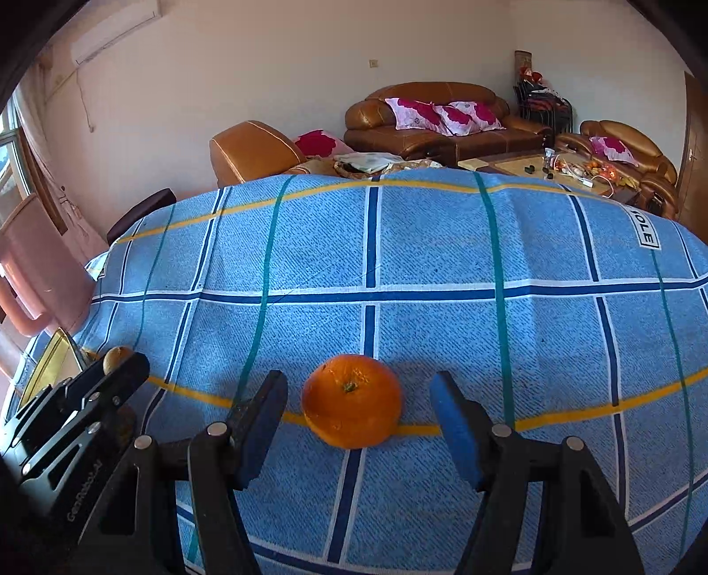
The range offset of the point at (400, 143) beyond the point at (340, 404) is 59 inches.
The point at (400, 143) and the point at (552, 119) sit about 93 inches from each other.
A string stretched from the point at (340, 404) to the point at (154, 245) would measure 11 inches.
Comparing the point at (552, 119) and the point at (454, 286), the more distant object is the point at (552, 119).
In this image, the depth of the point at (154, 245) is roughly 9 inches.
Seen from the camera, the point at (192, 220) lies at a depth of 9 inches.
